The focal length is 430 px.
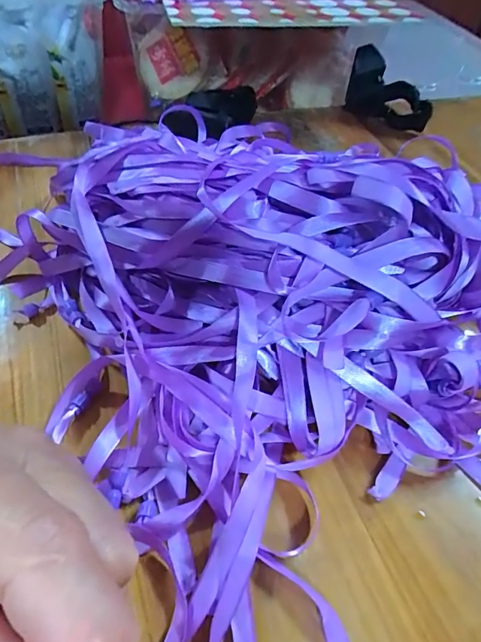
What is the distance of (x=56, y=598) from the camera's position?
0.079m

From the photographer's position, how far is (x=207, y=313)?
0.234 metres

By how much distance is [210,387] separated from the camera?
0.213 meters

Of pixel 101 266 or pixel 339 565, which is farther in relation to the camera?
pixel 101 266

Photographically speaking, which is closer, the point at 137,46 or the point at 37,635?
the point at 37,635

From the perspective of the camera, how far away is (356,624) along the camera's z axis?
179mm

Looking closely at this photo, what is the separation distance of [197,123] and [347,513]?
33.6 centimetres

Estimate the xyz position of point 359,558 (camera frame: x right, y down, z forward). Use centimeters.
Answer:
(5.4, 10.9, 19.5)

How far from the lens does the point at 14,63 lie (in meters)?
0.414

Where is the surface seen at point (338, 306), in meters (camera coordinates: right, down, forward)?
(0.051, -0.008, 0.221)

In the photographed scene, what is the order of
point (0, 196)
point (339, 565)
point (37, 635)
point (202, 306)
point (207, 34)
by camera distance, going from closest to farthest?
point (37, 635) < point (339, 565) < point (202, 306) < point (0, 196) < point (207, 34)

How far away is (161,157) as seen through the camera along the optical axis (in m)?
0.265

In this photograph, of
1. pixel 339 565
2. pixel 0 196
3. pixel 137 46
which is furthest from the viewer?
pixel 137 46

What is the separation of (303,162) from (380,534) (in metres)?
0.196

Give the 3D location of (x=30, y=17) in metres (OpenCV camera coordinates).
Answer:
(-0.198, -0.286, 0.403)

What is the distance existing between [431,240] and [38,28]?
42.3cm

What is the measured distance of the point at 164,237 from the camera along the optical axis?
0.784ft

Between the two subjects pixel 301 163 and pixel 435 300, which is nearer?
pixel 435 300

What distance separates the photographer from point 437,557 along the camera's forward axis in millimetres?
198

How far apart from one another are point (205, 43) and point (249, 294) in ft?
1.025

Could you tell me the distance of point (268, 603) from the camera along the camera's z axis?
183 millimetres

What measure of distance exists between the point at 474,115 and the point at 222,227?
454 millimetres

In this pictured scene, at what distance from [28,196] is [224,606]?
1.096 feet
